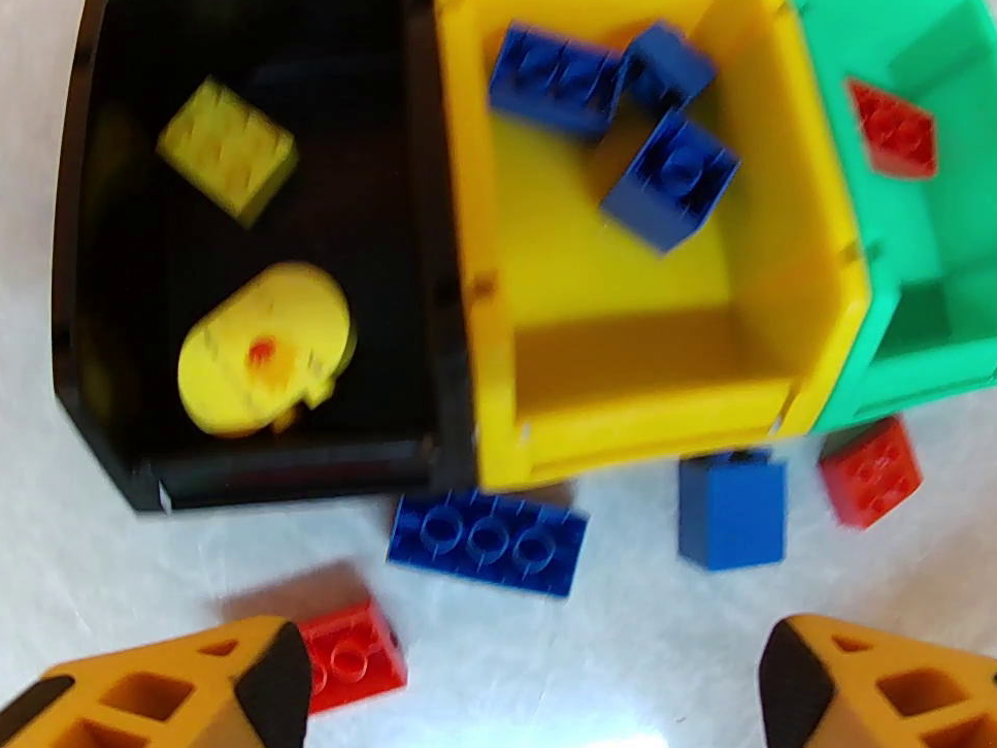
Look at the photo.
Select the object farther from the gripper's fingertips: the yellow container near column 610, row 352 or the black bin near column 322, row 33.
A: the black bin
B: the yellow container
A
In this wrist-camera shot, is the black bin near column 322, row 33 to the right or the left of the blue brick near column 477, row 535?
A: left
B: right
A
To get to the blue brick near column 477, row 535, does the black bin near column 322, row 33 need to travel up or down in the frame?
A: up
B: down
B
